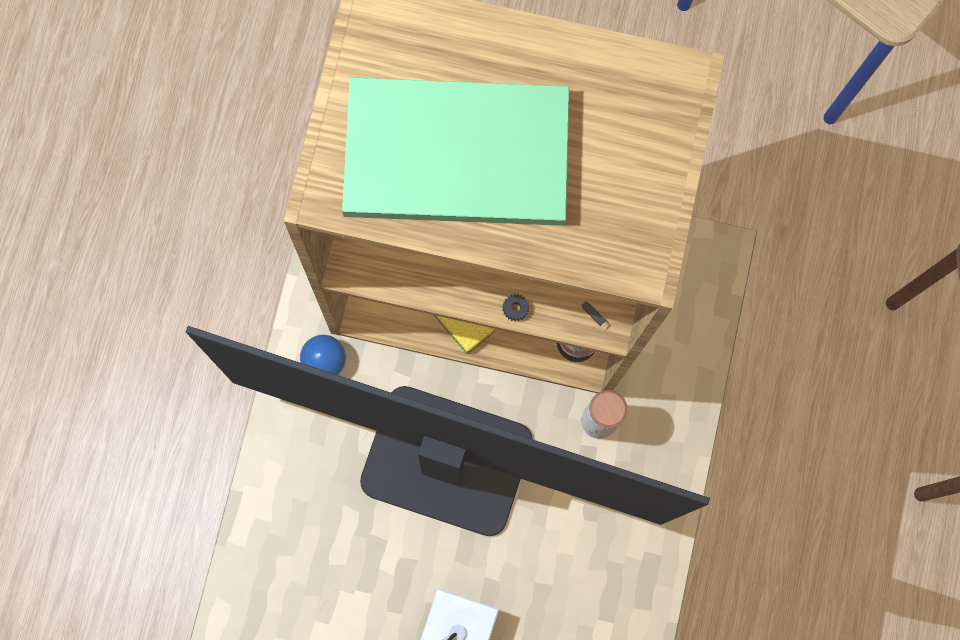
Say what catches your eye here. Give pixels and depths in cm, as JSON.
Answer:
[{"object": "gear", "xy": [513, 313], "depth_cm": 187.2}, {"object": "plug", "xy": [595, 314], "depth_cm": 188.1}]

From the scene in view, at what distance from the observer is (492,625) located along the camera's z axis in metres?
2.070

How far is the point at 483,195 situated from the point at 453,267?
13.30 inches

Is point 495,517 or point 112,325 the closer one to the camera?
point 495,517

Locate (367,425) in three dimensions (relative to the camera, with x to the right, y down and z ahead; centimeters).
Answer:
(-15.1, 14.2, 201.7)

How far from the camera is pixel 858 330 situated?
9.762ft

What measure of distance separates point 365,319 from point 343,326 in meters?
0.034

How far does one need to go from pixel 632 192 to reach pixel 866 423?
1.511 metres

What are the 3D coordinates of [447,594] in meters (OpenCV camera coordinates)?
(-0.045, 0.380, 2.077)

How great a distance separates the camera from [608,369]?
2.139 metres

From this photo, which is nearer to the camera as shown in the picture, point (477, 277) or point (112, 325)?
point (477, 277)

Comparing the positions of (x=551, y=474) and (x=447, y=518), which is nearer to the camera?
(x=551, y=474)

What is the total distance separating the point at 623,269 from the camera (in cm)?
157.6

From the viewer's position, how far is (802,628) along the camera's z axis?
2.861 m

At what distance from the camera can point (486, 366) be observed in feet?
7.185

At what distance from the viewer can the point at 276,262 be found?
2978 millimetres

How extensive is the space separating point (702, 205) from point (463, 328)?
99.8 centimetres

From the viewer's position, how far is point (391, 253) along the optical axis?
1.897 m
